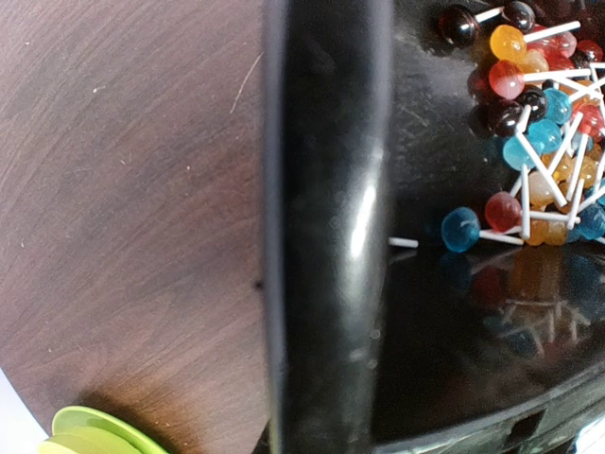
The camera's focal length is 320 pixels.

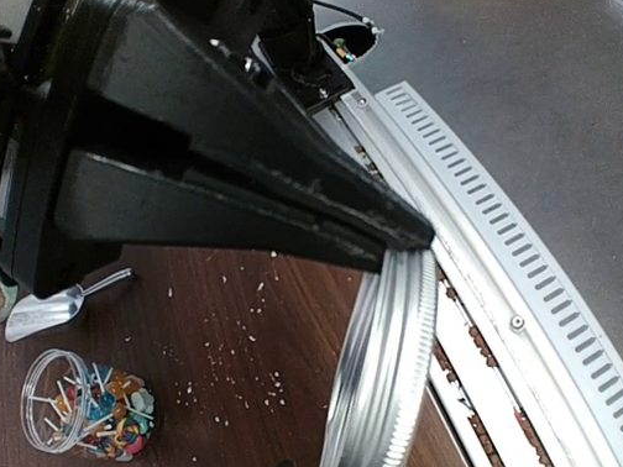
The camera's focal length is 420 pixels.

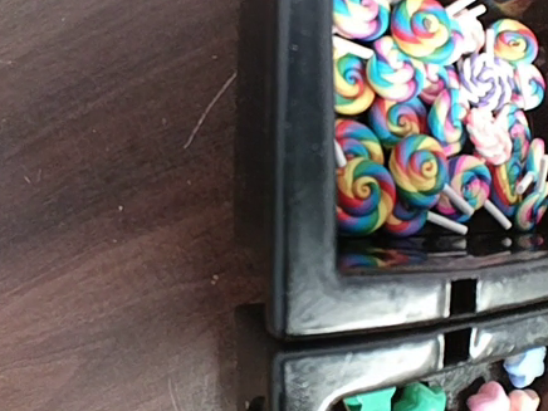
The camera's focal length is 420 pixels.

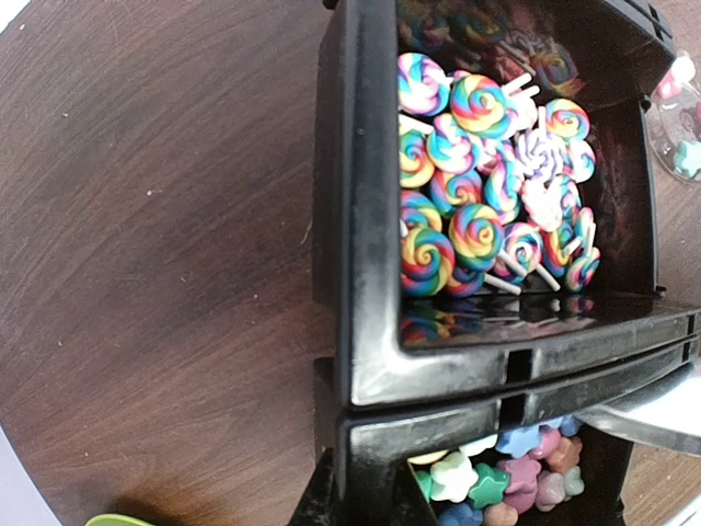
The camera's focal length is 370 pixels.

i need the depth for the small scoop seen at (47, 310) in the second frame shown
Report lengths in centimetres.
39.6 cm
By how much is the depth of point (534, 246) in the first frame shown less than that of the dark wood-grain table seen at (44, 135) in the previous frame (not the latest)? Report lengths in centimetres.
5.7 cm
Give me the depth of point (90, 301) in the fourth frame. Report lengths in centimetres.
19.4 cm
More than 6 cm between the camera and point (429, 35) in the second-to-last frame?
yes
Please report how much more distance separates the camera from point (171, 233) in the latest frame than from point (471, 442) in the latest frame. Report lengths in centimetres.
12.5 cm
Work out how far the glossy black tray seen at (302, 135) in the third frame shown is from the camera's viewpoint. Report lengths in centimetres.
6.5 cm
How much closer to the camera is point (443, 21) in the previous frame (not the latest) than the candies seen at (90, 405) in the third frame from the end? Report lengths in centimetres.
13.8 cm
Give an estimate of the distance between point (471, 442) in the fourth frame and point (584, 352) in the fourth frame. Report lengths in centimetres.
3.3 cm
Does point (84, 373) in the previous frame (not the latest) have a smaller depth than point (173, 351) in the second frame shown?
yes
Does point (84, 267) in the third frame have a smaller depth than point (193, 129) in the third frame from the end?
no
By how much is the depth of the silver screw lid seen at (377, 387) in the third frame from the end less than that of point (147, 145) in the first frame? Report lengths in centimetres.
9.0 cm
